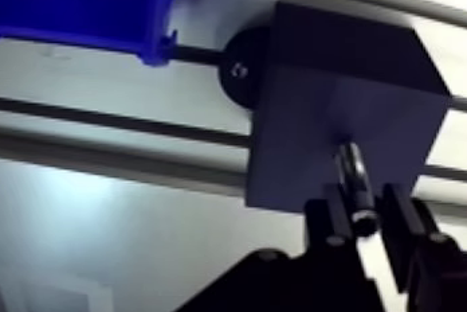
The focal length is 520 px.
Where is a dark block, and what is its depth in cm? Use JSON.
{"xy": [354, 88], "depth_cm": 19.9}
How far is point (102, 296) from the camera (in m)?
0.37
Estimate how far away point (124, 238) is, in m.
0.33
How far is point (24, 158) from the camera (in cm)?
29.4
